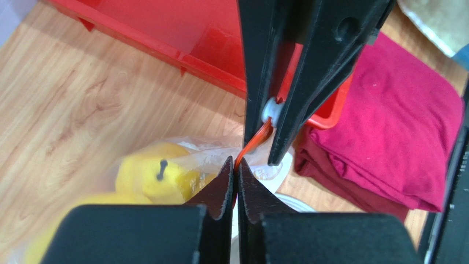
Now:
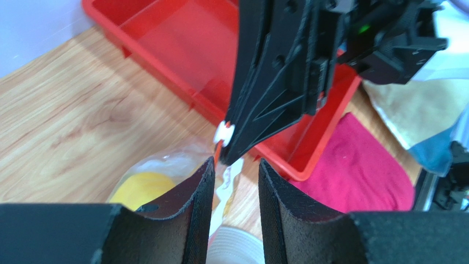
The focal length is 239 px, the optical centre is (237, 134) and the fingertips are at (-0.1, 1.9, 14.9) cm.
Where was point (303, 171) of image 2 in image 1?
[329, 117]
